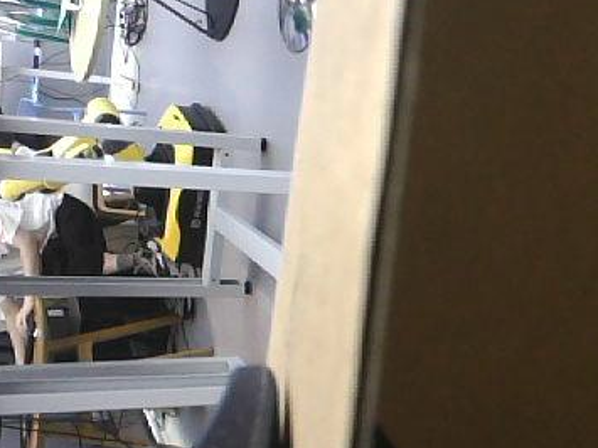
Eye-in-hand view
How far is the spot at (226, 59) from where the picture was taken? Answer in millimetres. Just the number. 3742
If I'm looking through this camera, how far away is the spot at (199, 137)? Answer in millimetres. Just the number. 3497
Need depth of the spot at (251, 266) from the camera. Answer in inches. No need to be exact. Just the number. 137
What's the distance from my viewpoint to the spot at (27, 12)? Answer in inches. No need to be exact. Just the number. 134
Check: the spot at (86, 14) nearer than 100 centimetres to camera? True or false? False.
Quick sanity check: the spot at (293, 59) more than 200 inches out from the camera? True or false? False.
